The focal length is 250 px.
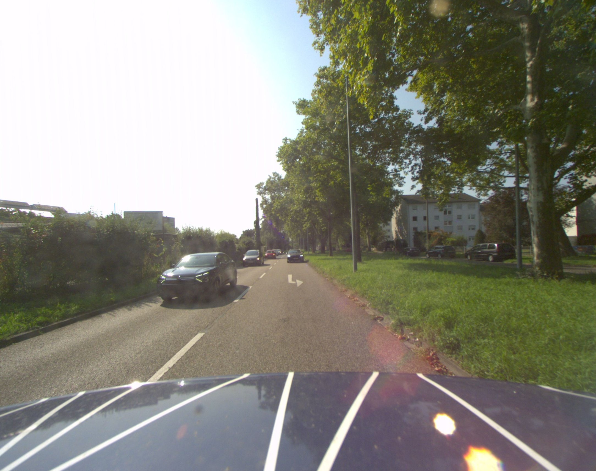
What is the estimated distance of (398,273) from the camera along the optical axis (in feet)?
34.0

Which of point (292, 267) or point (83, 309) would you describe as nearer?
point (83, 309)

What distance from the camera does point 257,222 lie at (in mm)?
47224

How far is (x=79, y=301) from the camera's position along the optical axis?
761 centimetres

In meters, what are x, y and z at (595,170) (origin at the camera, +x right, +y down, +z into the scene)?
(25.85, -5.56, 22.81)

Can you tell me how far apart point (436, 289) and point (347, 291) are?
8.81 ft

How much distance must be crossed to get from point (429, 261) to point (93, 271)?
62.6 feet

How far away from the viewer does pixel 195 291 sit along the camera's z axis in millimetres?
7273

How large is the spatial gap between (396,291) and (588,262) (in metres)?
19.4

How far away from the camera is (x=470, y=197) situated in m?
66.2

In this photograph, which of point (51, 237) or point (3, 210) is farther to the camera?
point (3, 210)

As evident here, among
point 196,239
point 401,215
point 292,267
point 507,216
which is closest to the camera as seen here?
point 196,239

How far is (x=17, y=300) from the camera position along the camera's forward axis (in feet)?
21.5

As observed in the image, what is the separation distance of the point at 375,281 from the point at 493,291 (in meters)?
3.11

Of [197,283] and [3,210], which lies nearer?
[197,283]

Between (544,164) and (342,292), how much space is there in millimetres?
7636

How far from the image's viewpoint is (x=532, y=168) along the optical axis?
8.51m

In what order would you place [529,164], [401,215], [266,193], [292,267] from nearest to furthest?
[529,164] → [292,267] → [266,193] → [401,215]

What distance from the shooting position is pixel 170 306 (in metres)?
7.71

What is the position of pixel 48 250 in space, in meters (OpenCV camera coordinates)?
(-7.86, 0.48, 7.65)

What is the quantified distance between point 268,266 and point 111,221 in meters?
14.1

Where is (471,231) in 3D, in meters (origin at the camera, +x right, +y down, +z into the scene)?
(44.21, -0.96, 65.39)

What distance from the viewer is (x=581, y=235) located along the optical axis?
94.5ft
